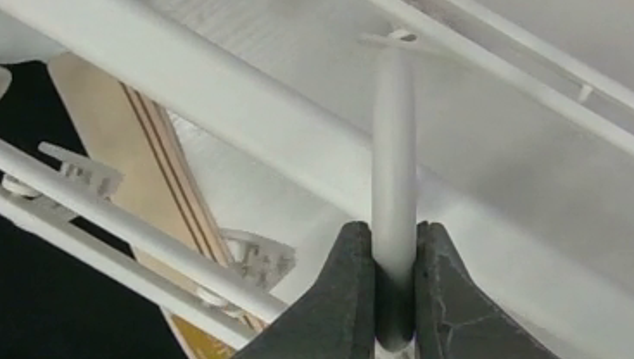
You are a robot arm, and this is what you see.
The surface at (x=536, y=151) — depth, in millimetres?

That's 336 millimetres.

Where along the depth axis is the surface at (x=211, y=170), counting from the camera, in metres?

About 0.344 metres from the camera.

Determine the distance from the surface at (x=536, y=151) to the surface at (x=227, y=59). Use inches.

6.5 inches

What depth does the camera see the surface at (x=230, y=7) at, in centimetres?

It's 34.2 centimetres away.

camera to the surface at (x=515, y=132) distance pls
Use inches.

Somewhere near 13.2 inches.

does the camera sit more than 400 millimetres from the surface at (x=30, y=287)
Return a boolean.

false

